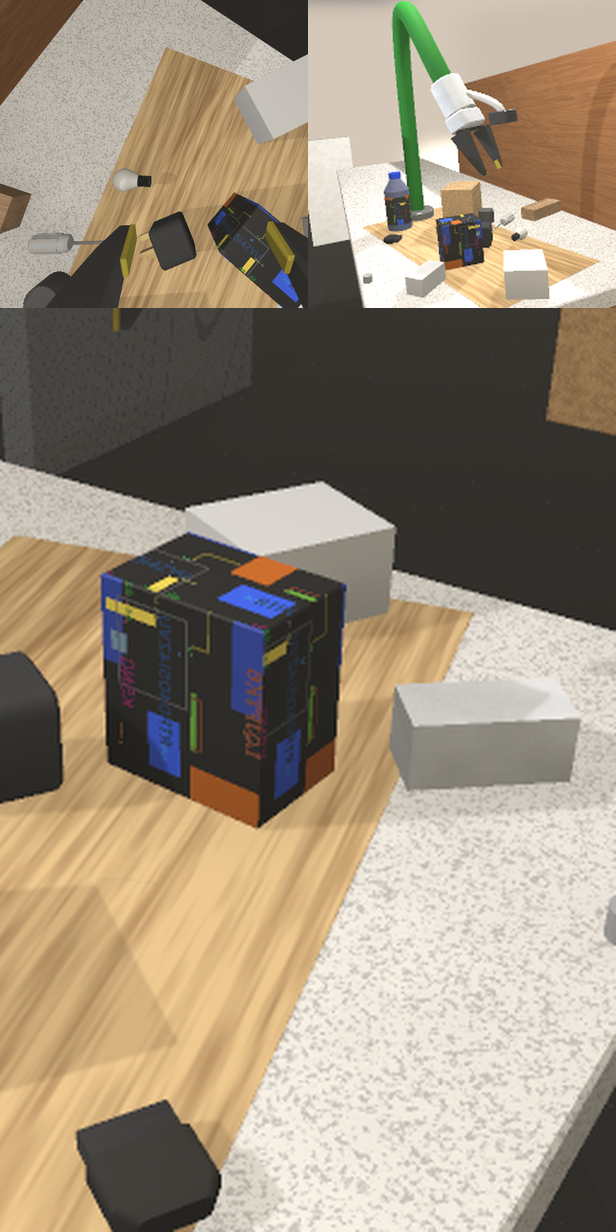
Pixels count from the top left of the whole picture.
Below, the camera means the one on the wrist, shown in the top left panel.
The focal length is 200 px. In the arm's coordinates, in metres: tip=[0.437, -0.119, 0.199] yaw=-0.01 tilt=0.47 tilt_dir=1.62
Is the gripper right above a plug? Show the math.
Plug: pixel (169, 242)
Where the gripper would land: (189, 189)
Offset right in the image ≈ -0.022 m
Offset up in the image ≈ -0.046 m
Image right, in the arm's axes = (cos(yaw), sin(yaw)) = (cos(-0.01), sin(-0.01)) = (1.000, -0.010)
Image up, in the arm's axes = (-sin(yaw), cos(yaw)) = (0.010, 1.000)
Move = offset right × image right + offset up × image up = -0.022 × (1.000, -0.010) + (-0.046) × (0.010, 1.000) = (-0.022, -0.046) m
Goal = tip + move = (0.437, -0.119) + (-0.022, -0.046) = (0.415, -0.165) m
Length of the move = √((-0.022)² + (-0.046)²) = 0.051 m
Lined up (within 0.02 m)? 0.051 ≥ 0.02, so no
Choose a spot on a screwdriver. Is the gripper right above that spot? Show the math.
Screwdriver: pixel (54, 243)
Where the gripper would land: (189, 189)
Offset right in the image ≈ -0.150 m
Offset up in the image ≈ -0.056 m
Image right, in the arm's axes = (cos(yaw), sin(yaw)) = (cos(-0.01), sin(-0.01)) = (1.000, -0.010)
Image up, in the arm's axes = (-sin(yaw), cos(yaw)) = (0.010, 1.000)
Move = offset right × image right + offset up × image up = -0.150 × (1.000, -0.010) + (-0.056) × (0.010, 1.000) = (-0.151, -0.054) m
Goal = tip + move = (0.437, -0.119) + (-0.151, -0.054) = (0.286, -0.173) m
Length of the move = √((-0.151)² + (-0.054)²) = 0.160 m
Lined up (within 0.02 m)? 0.160 ≥ 0.02, so no
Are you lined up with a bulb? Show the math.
Bulb: pixel (129, 180)
Where the gripper would land: (189, 189)
Offset right in the image ≈ -0.066 m
Offset up in the image ≈ 0.012 m
Image right, in the arm's axes = (cos(yaw), sin(yaw)) = (cos(-0.01), sin(-0.01)) = (1.000, -0.010)
Image up, in the arm's axes = (-sin(yaw), cos(yaw)) = (0.010, 1.000)
Move = offset right × image right + offset up × image up = -0.066 × (1.000, -0.010) + 0.012 × (0.010, 1.000) = (-0.066, 0.013) m
Goal = tip + move = (0.437, -0.119) + (-0.066, 0.013) = (0.371, -0.106) m
Length of the move = √((-0.066)² + 0.013²) = 0.067 m
Lined up (within 0.02 m)? 0.067 ≥ 0.02, so no
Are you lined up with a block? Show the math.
Block: pixel (285, 99)
Where the gripper would land: (189, 189)
Offset right in the image ≈ 0.097 m
Offset up in the image ≈ 0.093 m
Image right, in the arm's axes = (cos(yaw), sin(yaw)) = (cos(-0.01), sin(-0.01)) = (1.000, -0.010)
Image up, in the arm's axes = (-sin(yaw), cos(yaw)) = (0.010, 1.000)
Move = offset right × image right + offset up × image up = 0.097 × (1.000, -0.010) + 0.093 × (0.010, 1.000) = (0.098, 0.092) m
Goal = tip + move = (0.437, -0.119) + (0.098, 0.092) = (0.535, -0.027) m
Length of the move = √(0.098² + 0.092²) = 0.134 m
Lined up (within 0.02 m)? 0.134 ≥ 0.02, so no
